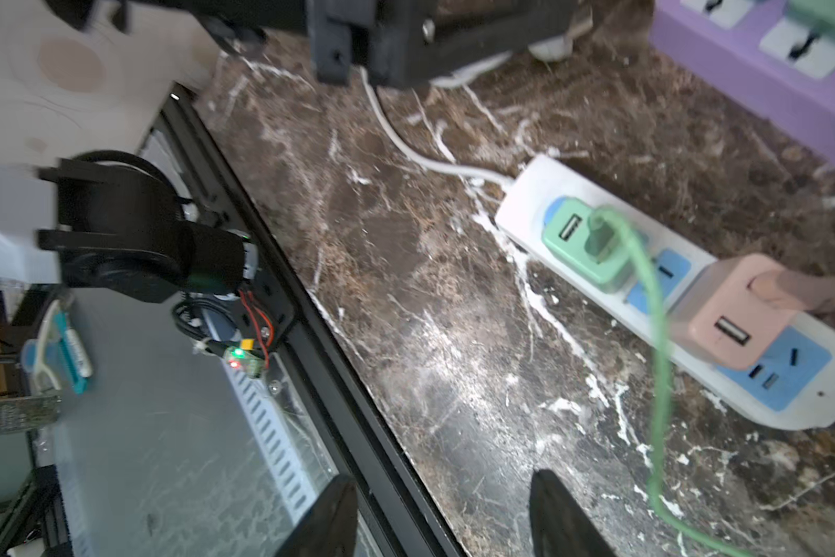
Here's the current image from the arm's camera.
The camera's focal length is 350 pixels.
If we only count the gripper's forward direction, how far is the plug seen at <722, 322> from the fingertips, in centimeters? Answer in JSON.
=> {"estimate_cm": 5.6}
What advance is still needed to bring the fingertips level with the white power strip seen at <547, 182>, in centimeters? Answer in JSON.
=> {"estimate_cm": 16.4}
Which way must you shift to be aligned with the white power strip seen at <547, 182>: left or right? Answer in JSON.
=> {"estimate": "right"}
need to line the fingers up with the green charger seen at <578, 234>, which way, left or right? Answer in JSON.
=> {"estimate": "right"}
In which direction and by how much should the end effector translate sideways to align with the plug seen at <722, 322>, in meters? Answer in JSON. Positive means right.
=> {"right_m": 0.111}
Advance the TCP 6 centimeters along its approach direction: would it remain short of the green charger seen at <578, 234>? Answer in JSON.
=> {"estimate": true}
